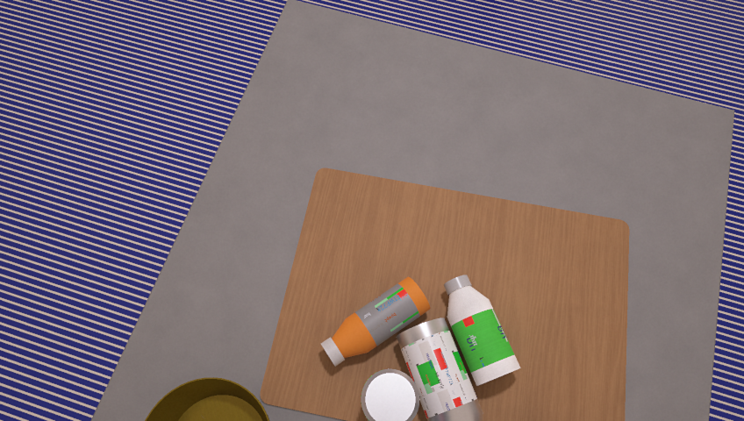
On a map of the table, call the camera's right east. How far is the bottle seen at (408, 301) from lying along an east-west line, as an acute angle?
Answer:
34°.
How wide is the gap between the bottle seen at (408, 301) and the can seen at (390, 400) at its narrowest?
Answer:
32 mm.
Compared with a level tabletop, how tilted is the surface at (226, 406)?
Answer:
0°.
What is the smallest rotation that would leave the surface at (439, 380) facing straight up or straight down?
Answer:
12°.
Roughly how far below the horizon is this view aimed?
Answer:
68°.
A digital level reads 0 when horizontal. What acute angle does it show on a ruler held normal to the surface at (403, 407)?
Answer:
90°.
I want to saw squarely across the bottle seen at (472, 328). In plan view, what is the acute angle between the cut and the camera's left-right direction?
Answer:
21°.
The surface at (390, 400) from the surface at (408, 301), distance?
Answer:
143 mm.
